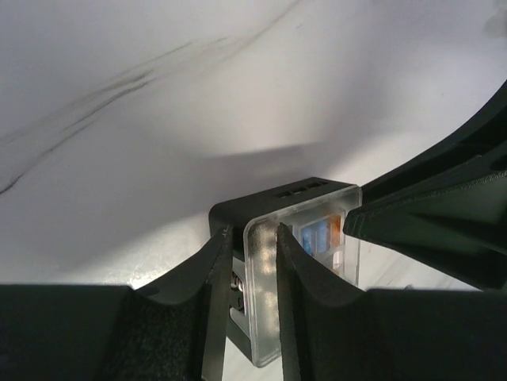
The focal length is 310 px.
Q: Is the fuse box at (265, 202) at a distance of less than 0.96 centimetres from the tips of the gripper fingers? (Y/N)
A: N
